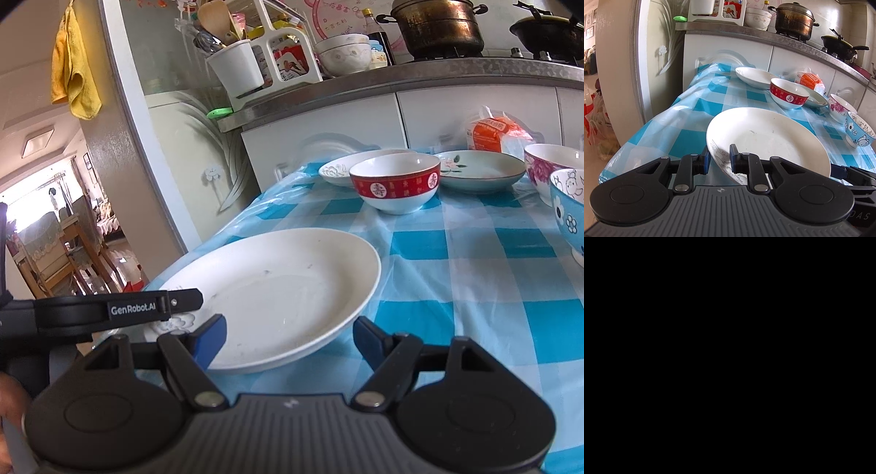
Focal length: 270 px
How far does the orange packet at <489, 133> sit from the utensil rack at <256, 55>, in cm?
52.3 cm.
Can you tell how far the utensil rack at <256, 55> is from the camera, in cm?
50.8 cm.
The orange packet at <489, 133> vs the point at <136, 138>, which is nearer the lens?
The orange packet at <489, 133>.
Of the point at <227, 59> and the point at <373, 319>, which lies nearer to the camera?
The point at <373, 319>.
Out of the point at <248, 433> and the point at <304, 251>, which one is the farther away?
The point at <304, 251>.
